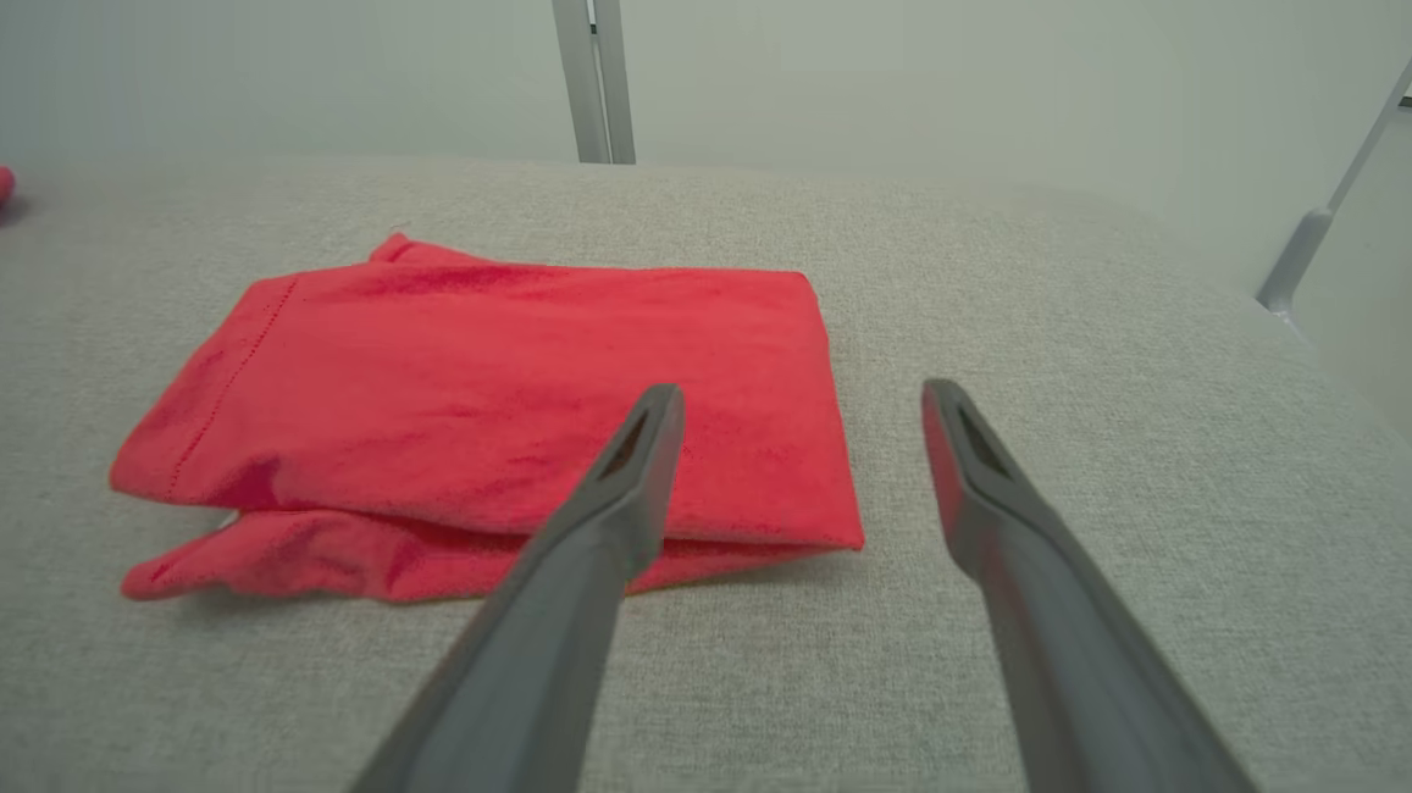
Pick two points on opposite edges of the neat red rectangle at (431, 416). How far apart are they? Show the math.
True span ≈ 22.4 cm
Edge pixels: (133, 430), (836, 399)
Span in pixels = √((836 − 133)² + (430 − 399)²) = 704 px
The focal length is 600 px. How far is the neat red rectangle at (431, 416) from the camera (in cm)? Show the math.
Distance from the camera = focal length × true span / span in pixels = 600 × 22.4 / 704 = 19.1 cm
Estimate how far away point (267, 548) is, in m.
0.166
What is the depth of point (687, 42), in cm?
70.7
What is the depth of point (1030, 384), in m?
0.267
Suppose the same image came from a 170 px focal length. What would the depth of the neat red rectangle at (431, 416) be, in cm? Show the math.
Distance from the camera = focal length × true span / span in pixels = 170 × 22.4 / 704 = 5.4 cm
